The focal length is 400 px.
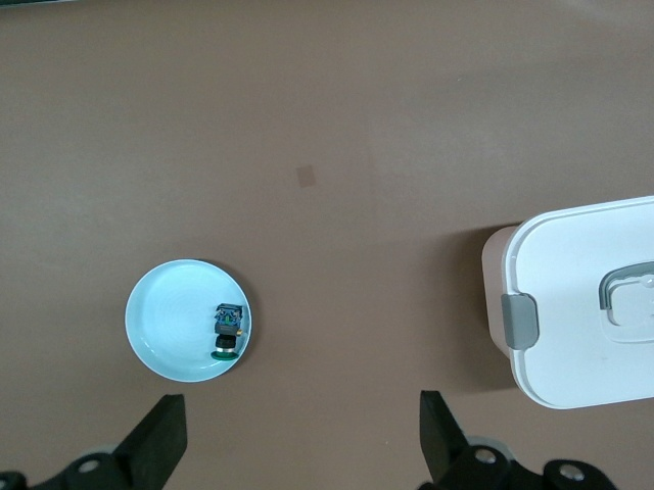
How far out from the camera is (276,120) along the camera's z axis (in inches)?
22.75

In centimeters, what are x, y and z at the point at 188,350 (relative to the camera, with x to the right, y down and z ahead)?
(-21.7, 15.5, 60.3)

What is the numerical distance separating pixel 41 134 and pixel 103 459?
0.632 metres

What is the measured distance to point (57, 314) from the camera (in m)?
0.597

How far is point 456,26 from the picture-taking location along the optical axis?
22.49 inches

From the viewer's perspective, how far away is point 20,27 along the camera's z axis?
559 mm

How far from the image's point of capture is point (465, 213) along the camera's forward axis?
596 mm

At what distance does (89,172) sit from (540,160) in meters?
0.671

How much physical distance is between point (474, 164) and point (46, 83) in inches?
25.03

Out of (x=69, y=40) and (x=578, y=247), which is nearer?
(x=578, y=247)

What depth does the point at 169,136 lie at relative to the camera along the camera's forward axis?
57.7cm

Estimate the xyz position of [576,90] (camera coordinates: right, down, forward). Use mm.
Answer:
(366, -237, 583)

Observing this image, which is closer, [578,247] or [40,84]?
[578,247]

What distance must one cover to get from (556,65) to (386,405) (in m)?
0.574

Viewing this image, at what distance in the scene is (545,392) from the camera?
463 millimetres

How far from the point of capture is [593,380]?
1.519 feet

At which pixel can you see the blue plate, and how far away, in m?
(169, 328), 0.599 m

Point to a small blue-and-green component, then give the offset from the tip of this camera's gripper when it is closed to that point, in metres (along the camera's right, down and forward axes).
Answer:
(227, 332), offset (-0.138, 0.058, 0.407)

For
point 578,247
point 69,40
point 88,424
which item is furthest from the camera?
point 88,424
